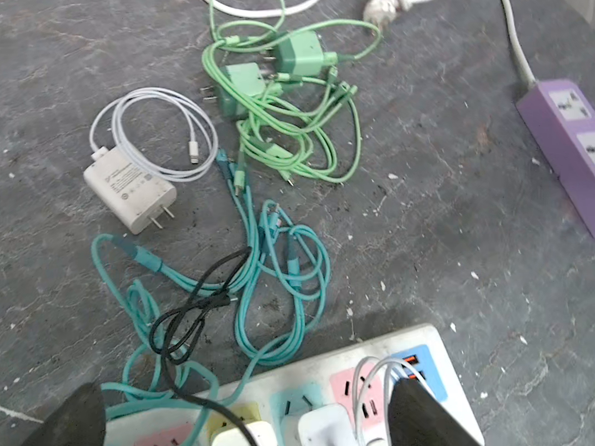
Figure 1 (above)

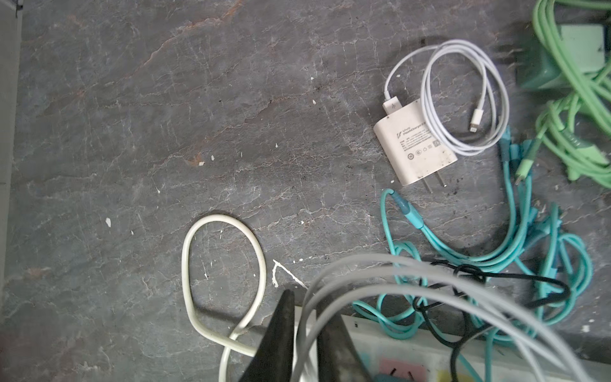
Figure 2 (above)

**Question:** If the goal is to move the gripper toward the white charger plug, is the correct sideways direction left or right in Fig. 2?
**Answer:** Right.

